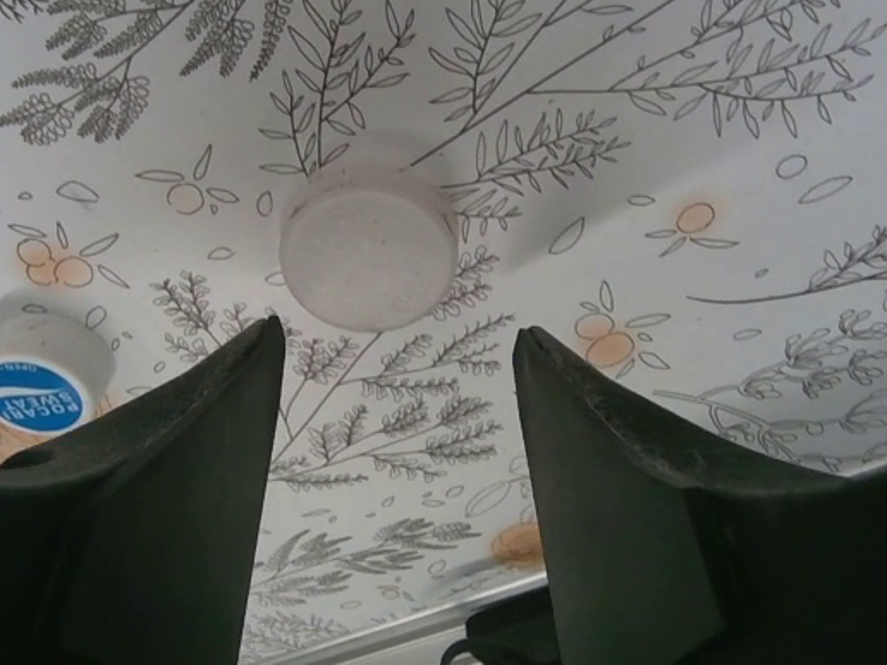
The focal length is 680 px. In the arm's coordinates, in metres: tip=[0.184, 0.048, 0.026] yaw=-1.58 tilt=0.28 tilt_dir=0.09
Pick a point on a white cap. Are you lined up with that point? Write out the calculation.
White cap: at (370, 243)
Spot straight below the gripper: (400, 291)
Gap right in the picture: about -0.007 m
Gap up in the picture: about 0.013 m
Picture right, in the arm's axes = (cos(yaw), sin(yaw)) = (cos(-1.58), sin(-1.58)) = (-0.009, -1.000)
Picture up, in the arm's axes = (-sin(yaw), cos(yaw)) = (1.000, -0.009)
Move = gap right * picture right + gap up * picture up = -0.007 * (-0.009, -1.000) + 0.013 * (1.000, -0.009) = (0.013, 0.007) m
New position = tip + move = (0.184, 0.048) + (0.013, 0.007) = (0.197, 0.055) m
Distance to move = sqrt(0.013^2 + 0.007^2) = 0.015 m
Lined up (within 0.02 m)? 0.015 < 0.02, so yes
